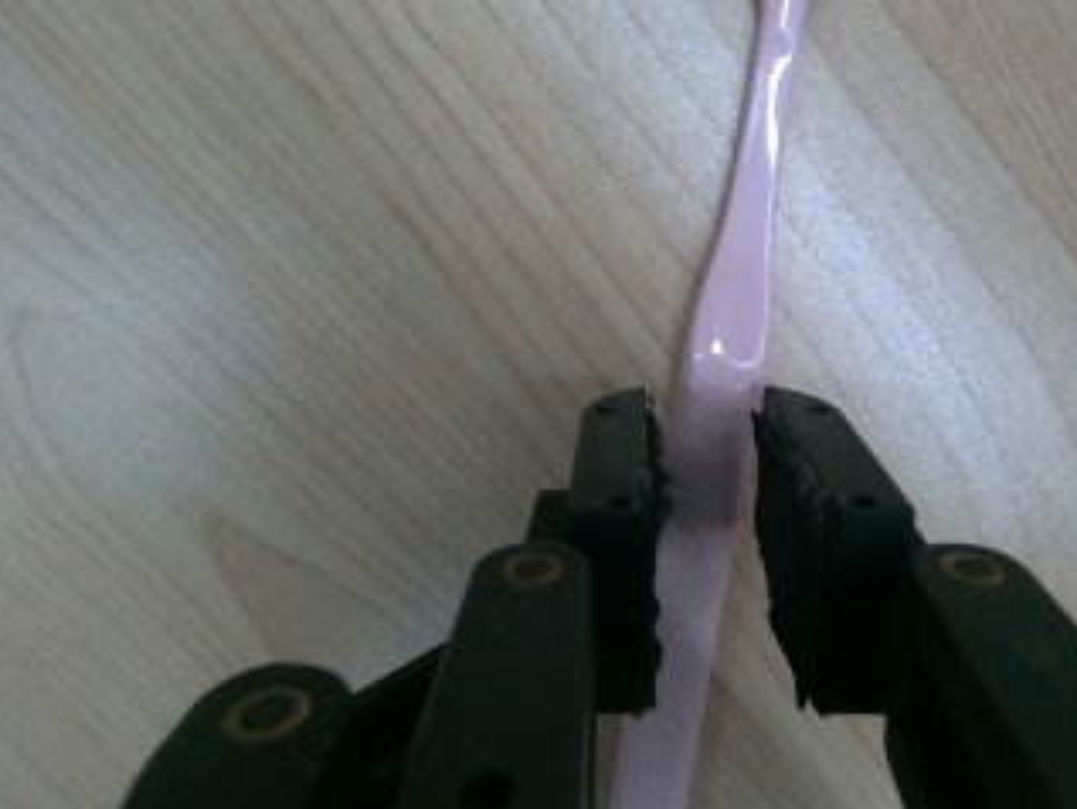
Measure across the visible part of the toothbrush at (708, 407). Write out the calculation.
Physical span ≈ 1.0 cm
Opposite edges: (673, 401), (750, 415)
Apparent span = √((750 − 673)² + (415 − 401)²) = 78 px
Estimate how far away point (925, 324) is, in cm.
11.7
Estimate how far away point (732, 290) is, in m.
0.115
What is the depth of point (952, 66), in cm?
11.0
